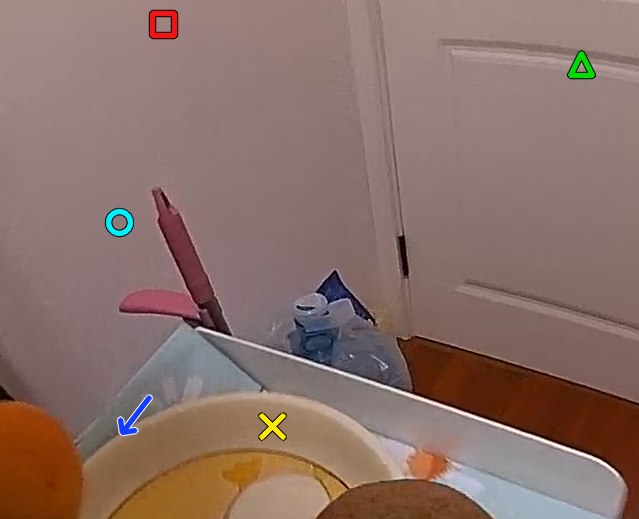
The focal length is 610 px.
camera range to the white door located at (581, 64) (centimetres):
95.9
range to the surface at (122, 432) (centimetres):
32.7
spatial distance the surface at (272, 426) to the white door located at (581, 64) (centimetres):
90.4
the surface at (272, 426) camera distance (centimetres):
32.2
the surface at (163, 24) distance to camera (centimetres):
85.4
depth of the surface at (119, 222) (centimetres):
86.5
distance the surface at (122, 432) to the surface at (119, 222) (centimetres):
58.8
